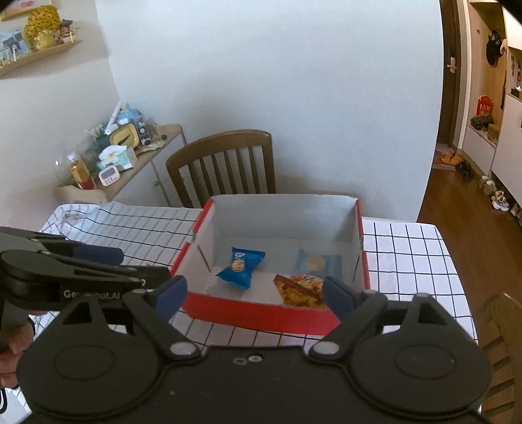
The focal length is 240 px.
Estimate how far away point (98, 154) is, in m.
0.881
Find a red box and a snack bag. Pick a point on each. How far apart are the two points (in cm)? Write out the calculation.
Red box: pixel (274, 224), depth ≈ 48.5 cm
Snack bag: pixel (245, 259), depth ≈ 43.9 cm
Gap in the image plane ≈ 8.5 cm
Depth gap = 48.5 - 43.9 = 4.6 cm
Straight-line distance = √(gap in the image plane² + depth gap²) = √(8.5² + 4.6²) = 9.7 cm
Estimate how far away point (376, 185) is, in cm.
116.9
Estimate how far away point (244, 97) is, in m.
1.013
